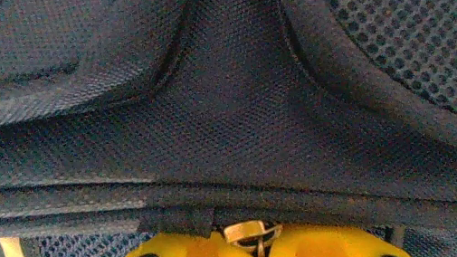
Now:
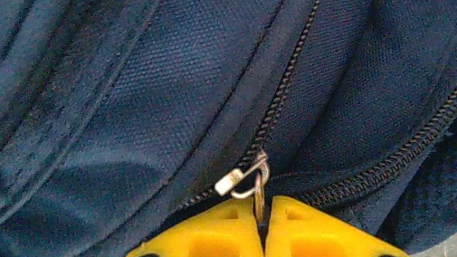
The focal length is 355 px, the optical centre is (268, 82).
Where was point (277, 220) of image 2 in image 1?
moved
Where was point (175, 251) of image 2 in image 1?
on the gripper
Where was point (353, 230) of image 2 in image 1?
on the gripper
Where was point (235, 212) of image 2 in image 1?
moved
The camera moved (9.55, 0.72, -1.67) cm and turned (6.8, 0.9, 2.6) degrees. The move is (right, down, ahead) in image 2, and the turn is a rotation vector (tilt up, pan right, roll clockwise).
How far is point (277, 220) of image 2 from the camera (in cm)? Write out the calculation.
Same point in image 1: it moved, so can't triangulate
Depth ≈ 7.6 cm
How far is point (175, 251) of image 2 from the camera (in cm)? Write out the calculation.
Same point in image 1: it moves with the camera, so can't triangulate
Depth ≈ 6.5 cm
